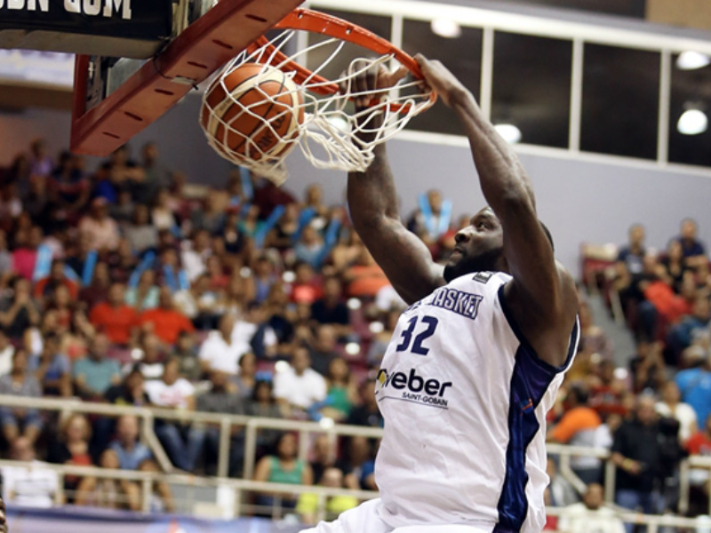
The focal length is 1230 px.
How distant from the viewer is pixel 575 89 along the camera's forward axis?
18639 mm

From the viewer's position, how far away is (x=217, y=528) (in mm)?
9220

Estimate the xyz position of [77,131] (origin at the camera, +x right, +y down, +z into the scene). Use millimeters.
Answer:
(-995, -486, 4426)

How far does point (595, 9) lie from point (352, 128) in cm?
1664

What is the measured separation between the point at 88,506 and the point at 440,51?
10.5 meters

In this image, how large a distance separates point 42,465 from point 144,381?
1768mm

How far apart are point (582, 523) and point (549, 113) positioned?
30.0 ft

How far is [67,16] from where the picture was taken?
149 inches

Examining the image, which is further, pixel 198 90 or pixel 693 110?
pixel 693 110

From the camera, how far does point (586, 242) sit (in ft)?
60.2

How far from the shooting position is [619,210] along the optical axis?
18.7 m

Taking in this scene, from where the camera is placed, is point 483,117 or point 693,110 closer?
point 483,117

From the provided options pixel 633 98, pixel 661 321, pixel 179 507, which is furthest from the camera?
pixel 633 98

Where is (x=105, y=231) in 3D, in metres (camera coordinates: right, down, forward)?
(-2.92, -0.41, 14.44)

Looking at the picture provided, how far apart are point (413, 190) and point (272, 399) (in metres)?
7.06

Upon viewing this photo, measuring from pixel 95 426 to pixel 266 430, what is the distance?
1.54 m

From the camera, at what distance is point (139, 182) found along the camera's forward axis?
15449 millimetres

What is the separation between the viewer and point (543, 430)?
13.4 feet

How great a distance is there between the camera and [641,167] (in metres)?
18.8

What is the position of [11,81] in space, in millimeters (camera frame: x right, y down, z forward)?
(-4405, -2371, 15819)

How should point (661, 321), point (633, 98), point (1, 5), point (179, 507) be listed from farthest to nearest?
1. point (633, 98)
2. point (661, 321)
3. point (179, 507)
4. point (1, 5)

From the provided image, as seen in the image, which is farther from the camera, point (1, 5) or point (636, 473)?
point (636, 473)

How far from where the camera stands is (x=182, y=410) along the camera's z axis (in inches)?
432
